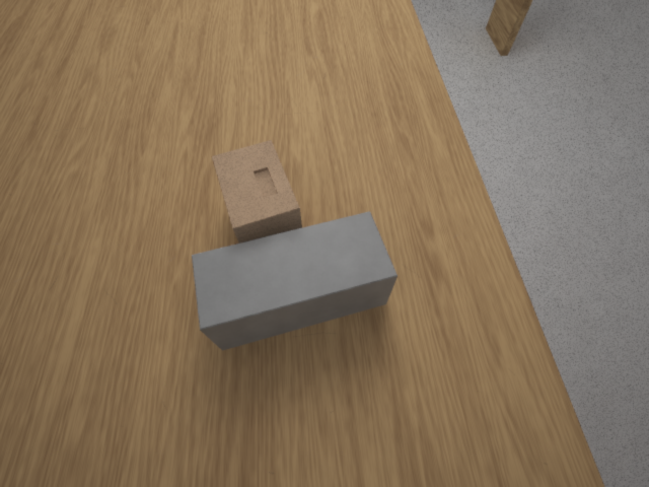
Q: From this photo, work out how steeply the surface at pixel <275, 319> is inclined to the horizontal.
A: roughly 90 degrees
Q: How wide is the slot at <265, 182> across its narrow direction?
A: roughly 0.5 inches
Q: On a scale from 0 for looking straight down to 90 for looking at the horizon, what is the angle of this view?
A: roughly 30 degrees
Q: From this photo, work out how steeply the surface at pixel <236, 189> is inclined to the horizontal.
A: roughly 0 degrees
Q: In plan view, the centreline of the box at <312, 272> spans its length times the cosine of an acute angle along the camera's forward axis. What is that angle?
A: roughly 75 degrees
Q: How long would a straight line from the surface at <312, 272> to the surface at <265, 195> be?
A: roughly 3.3 inches
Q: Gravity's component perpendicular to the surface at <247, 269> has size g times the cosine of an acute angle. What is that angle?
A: roughly 0 degrees
